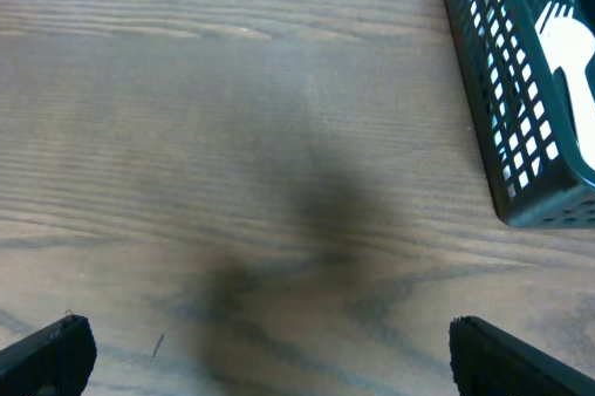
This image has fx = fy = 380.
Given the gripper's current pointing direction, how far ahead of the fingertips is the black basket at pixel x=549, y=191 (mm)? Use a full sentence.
Along where the gripper points, the separation between its tips and the black basket is 102 millimetres.

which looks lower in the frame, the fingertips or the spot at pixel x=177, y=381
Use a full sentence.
In the frame, the spot at pixel x=177, y=381 appears lower than the fingertips.

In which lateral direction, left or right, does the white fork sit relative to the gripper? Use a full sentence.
Relative to the gripper, the white fork is on the right.

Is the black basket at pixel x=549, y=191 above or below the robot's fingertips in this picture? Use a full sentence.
In the picture, the black basket at pixel x=549, y=191 is above the robot's fingertips.

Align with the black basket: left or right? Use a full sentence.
The lateral correction needed for the black basket is to the right.

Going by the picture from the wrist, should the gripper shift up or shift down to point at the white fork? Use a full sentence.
To point straight at the white fork, the robot's hand shifts in its camera picture up.

